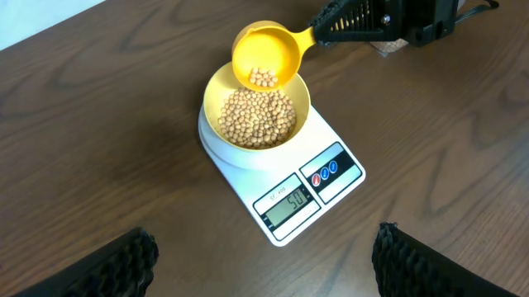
- Is the gripper's aim off the yellow scoop by no more than 3 cm?
A. No B. Yes
- A.
- Is the gripper's aim off the pale yellow bowl located at 223,85 by no more than 3 cm?
A. No B. Yes
- A.
- What forward advance puts the fingertips level with the pale yellow bowl located at 223,85?
A. 87.8 cm B. 162.4 cm C. 47.4 cm D. 25.7 cm
- D.
- How far to go forward till I'm level with the yellow scoop?
A. 35.1 cm B. 19.6 cm C. 11.0 cm D. 62.7 cm
- B.
- From the tips of the fingers, how far is it to the white scale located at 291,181?
A. 43.8 cm B. 24.3 cm
- B.
